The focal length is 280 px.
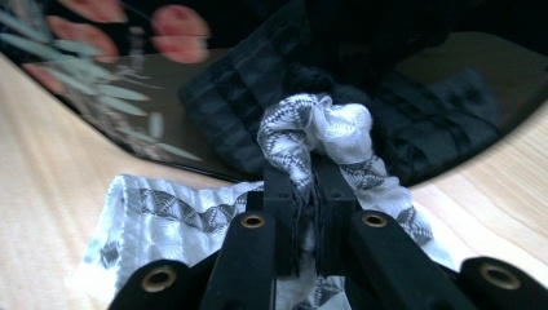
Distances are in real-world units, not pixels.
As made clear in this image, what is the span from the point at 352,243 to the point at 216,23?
68mm

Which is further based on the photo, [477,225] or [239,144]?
[477,225]

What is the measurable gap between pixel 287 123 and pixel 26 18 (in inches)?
3.68

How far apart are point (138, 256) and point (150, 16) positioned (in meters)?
0.074

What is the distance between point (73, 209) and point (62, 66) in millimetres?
70

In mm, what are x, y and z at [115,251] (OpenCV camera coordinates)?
(-53, 32, 94)

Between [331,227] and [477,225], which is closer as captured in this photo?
[331,227]

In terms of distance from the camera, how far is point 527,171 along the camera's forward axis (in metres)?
0.142

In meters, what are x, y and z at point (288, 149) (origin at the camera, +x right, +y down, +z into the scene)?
(0.005, -0.002, 0.087)

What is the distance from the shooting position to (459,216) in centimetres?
13.2

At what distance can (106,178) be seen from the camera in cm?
14.4

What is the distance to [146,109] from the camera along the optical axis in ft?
0.370

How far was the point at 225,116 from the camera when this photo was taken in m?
0.106

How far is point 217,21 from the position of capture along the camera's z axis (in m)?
0.078

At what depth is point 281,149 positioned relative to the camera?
0.283ft

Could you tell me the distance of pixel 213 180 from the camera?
0.136 meters

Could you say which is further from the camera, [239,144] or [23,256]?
[23,256]

